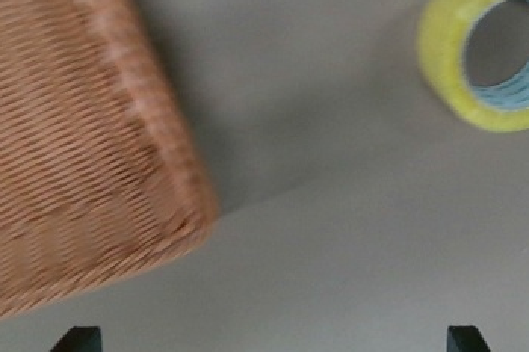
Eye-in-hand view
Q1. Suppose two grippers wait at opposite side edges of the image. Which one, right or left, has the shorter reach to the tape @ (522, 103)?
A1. right

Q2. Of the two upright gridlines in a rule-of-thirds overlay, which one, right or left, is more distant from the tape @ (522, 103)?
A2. left

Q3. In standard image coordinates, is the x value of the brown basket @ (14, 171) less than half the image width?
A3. yes

